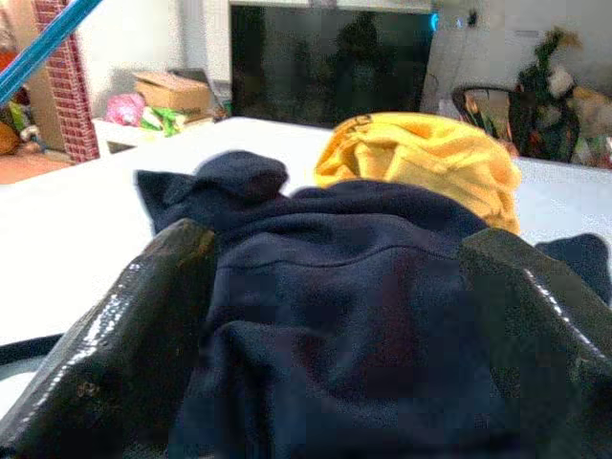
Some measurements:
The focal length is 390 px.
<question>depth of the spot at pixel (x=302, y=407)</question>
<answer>About 111 mm.</answer>
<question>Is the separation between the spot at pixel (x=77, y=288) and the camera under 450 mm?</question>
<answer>Yep.</answer>
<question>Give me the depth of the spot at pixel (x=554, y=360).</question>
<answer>About 64 mm.</answer>
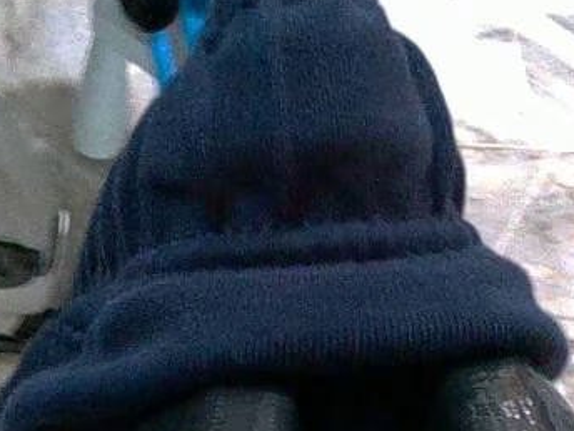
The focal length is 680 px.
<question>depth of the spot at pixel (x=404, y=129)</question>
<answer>About 82 mm.</answer>
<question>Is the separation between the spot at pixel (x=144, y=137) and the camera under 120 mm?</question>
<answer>Yep.</answer>
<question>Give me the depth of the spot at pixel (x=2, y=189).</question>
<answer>About 467 mm.</answer>
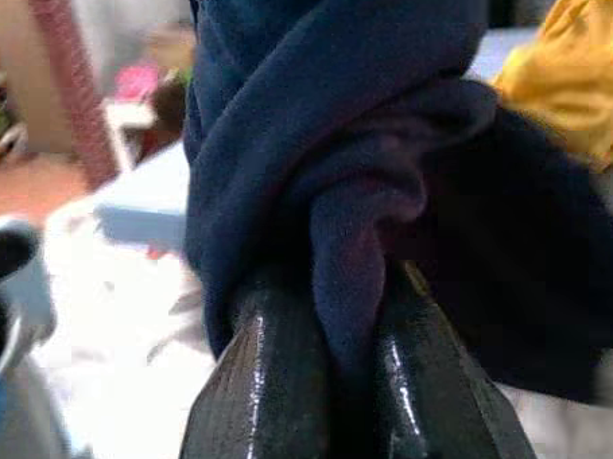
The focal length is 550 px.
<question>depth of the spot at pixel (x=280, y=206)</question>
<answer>About 81 mm.</answer>
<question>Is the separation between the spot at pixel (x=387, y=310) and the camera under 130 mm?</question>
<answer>Yep.</answer>
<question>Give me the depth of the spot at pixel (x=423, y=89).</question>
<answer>About 83 mm.</answer>
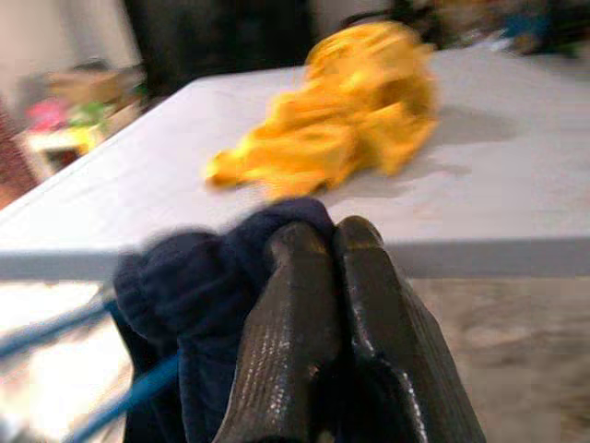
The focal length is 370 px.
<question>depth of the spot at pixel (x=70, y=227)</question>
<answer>About 354 mm.</answer>
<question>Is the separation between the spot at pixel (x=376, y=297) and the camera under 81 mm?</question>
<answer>Yep.</answer>
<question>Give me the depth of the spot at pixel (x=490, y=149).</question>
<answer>About 407 mm.</answer>
